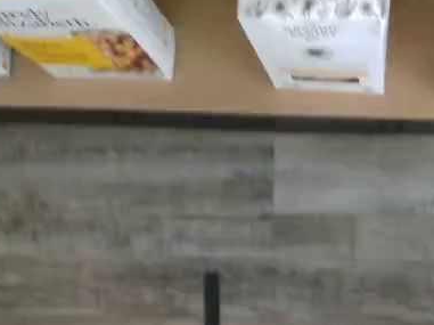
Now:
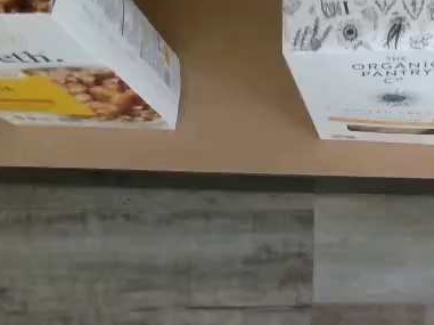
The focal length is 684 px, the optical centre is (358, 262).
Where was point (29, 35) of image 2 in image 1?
[77, 8]
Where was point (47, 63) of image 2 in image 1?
[87, 27]
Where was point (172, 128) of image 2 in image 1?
[168, 78]
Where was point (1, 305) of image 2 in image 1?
[43, 215]
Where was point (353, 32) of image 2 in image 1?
[282, 6]
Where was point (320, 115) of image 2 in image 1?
[272, 67]
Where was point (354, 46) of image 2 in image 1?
[283, 15]
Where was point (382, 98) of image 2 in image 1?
[308, 52]
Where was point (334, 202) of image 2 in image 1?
[289, 140]
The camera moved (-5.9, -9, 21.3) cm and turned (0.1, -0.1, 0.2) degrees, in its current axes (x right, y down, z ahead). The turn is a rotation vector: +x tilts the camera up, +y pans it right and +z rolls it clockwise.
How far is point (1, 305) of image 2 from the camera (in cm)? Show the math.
Same point in image 1: (43, 215)
Lens distortion: too large to triangulate
Estimated depth ≈ 61.1 cm
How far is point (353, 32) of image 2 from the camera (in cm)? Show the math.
Same point in image 1: (282, 6)
Lens distortion: small
Without the rotation = (282, 6) rotated by (-0.1, 0.1, -0.2) degrees = (282, 8)
Disparity in x = 282 − 353 = -71 px
Pixels from centre = 282 − 358 = -76 px
Depth = (focal length × move right − pixels from centre × move ahead) / disparity = (684 × (-5.9) − (-76) × 21.3) / (-71) = (-4035.6 − (-1618.8)) / (-71) = -2416.8 / (-71) = 34.0 cm
